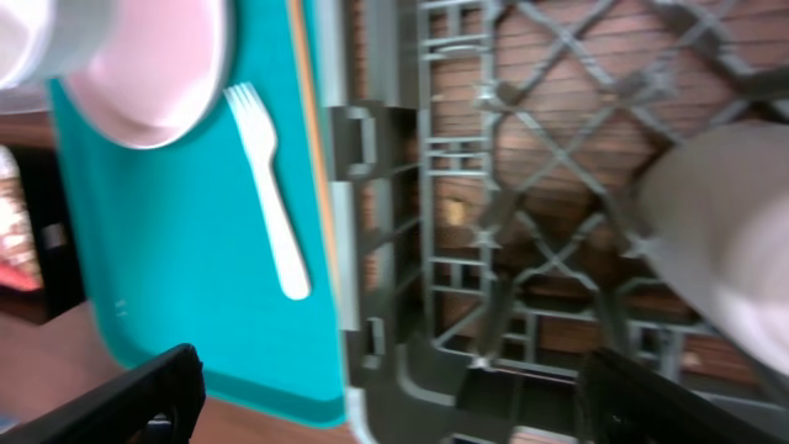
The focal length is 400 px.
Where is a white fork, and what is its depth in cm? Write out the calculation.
Location: (255, 127)
Edges: (242, 85), (304, 298)
Size in pixels = √((304 − 242)² + (298 − 85)²) = 222 px
True size ≈ 16.1 cm
Depth = focal length × true size / size in pixels = 400 × 16.1 / 222 = 29.0 cm
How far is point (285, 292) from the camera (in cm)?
31.5
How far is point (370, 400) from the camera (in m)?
0.188
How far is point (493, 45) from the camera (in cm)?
21.3
